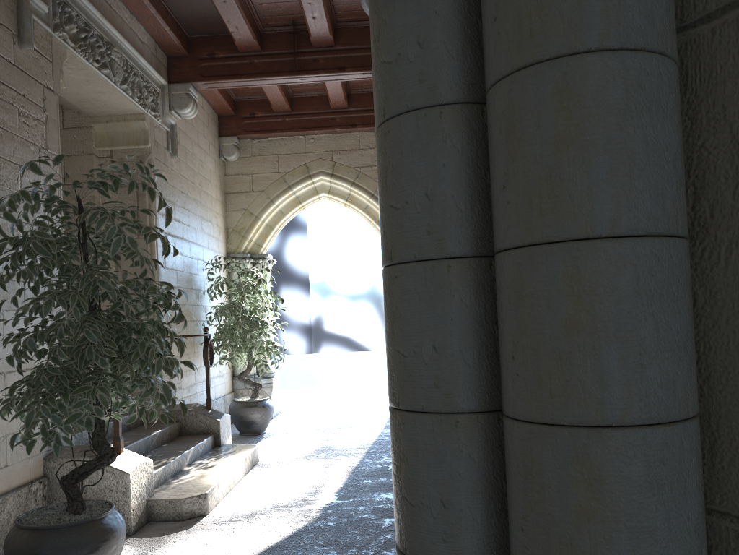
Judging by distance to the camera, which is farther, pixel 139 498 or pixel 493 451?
pixel 139 498

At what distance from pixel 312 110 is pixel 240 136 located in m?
0.79

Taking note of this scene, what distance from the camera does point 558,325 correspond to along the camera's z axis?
0.81 meters

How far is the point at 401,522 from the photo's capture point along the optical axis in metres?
1.03

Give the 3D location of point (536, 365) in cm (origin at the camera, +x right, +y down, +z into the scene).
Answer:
(22, 8, 83)

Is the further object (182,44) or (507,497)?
(182,44)

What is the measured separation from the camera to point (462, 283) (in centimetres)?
95

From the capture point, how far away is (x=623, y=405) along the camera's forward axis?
780 millimetres

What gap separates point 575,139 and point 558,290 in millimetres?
189

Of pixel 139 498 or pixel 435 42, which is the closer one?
pixel 435 42

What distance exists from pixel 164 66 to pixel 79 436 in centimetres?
297

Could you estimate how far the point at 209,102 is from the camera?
244 inches

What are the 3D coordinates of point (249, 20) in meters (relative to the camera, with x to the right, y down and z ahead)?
(-0.88, -2.09, 4.66)

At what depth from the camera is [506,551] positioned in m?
0.95

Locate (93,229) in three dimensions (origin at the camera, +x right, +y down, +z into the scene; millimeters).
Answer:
(-1066, -300, 2468)

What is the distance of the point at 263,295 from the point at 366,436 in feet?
5.26

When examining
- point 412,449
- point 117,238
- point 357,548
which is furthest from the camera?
point 357,548

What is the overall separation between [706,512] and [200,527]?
2.69 m

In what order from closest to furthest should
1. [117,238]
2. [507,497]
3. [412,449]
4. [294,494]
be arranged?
[507,497], [412,449], [117,238], [294,494]

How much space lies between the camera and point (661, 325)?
789 mm

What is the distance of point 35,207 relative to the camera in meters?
2.32

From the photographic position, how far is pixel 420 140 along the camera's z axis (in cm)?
98

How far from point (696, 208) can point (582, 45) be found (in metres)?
0.29
